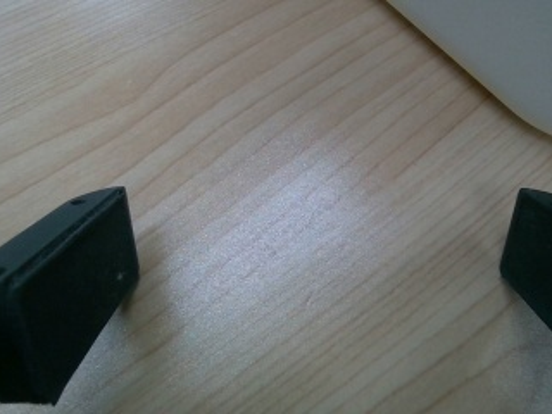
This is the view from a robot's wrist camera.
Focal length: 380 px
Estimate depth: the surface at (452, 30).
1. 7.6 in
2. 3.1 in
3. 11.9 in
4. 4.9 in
4
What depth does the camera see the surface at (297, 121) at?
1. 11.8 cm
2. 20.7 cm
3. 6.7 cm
1
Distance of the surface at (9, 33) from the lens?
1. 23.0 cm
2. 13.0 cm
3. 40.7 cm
2
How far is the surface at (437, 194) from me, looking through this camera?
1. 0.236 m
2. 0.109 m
2
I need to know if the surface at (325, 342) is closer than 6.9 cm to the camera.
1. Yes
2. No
2
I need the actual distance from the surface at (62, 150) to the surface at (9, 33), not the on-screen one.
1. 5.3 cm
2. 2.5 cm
1
